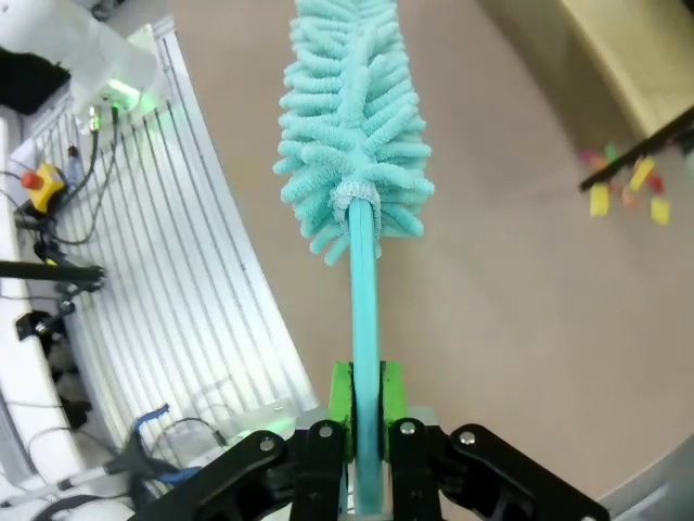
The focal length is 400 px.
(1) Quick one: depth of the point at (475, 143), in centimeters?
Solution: It's about 42.1 centimeters away.
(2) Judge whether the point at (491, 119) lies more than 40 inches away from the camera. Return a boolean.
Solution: False
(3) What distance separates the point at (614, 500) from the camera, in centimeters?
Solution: 35.4 centimeters from the camera.
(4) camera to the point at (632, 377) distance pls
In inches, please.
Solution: Roughly 14.2 inches from the viewpoint.
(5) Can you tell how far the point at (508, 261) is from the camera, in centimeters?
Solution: Approximately 41.0 centimeters.
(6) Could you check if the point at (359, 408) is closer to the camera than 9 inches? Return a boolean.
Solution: True
